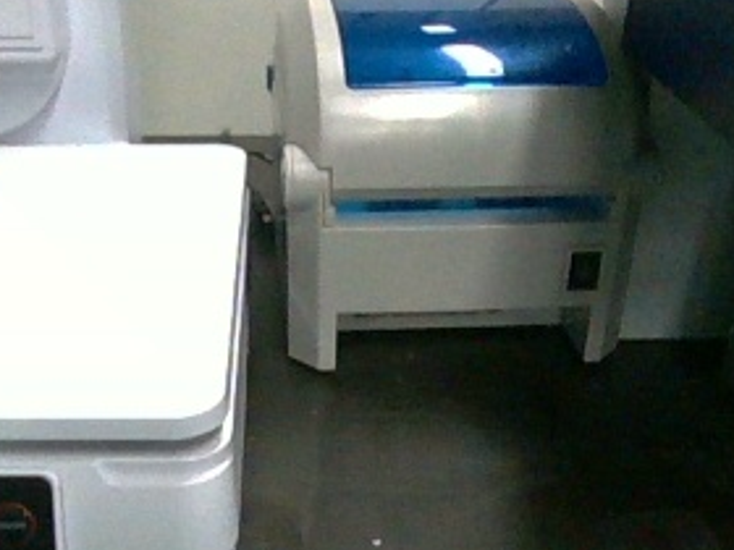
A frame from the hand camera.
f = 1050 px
depth to the spot at (638, 255): 560 mm
the spot at (410, 242) depth: 524 mm
Euclidean distance the spot at (300, 35) to the spot at (625, 106): 160 mm
true distance the spot at (646, 92) to the spot at (284, 391): 226 mm
the spot at (255, 512) depth: 450 mm
distance the spot at (638, 255) to the spot at (255, 512): 243 mm
the spot at (300, 35) z-depth: 540 mm
